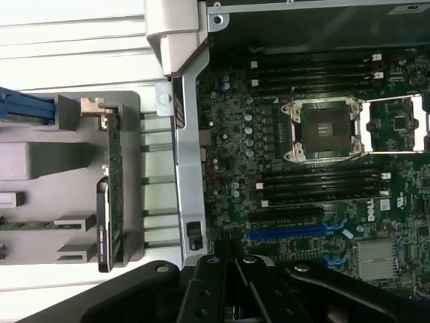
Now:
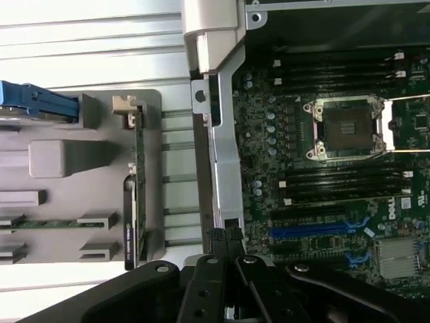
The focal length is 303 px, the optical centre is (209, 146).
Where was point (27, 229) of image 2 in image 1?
[4, 230]
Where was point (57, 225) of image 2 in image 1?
[35, 227]
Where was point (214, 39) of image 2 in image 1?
[175, 41]
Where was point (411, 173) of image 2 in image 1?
[389, 174]
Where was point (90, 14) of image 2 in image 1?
[69, 16]
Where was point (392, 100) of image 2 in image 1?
[370, 102]
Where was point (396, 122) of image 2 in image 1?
[375, 123]
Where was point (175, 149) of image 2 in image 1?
[154, 150]
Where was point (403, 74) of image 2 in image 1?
[381, 76]
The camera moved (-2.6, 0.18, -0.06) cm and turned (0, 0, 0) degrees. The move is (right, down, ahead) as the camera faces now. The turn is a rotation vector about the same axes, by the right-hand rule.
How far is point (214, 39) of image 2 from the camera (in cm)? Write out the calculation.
In image 1: (175, 41)
Lens distortion: small
Corrected for the turn = (175, 41) rotated by (0, 0, 0) degrees = (175, 41)
Disparity in x = 175 - 214 = -39 px
Pixels from centre = 175 - 209 = -34 px
Depth = (focal length * move right - pixels from centre * move ahead) / disparity = (303 * (-2.6) - (-34) * (-0.06)) / (-39) = (-787.8 - 2.04) / (-39) = -789.84 / (-39) = 20.3 cm
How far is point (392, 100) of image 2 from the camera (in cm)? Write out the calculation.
In image 1: (370, 102)
Lens distortion: small
Corrected for the turn = (370, 102) rotated by (0, 0, 0) degrees = (370, 102)
Disparity in x = 370 - 392 = -22 px
Pixels from centre = 370 - 209 = 161 px
Depth = (focal length * move right - pixels from centre * move ahead) / disparity = (303 * (-2.6) - 161 * (-0.06)) / (-22) = (-787.8 - (-9.66)) / (-22) = -778.14 / (-22) = 35.4 cm
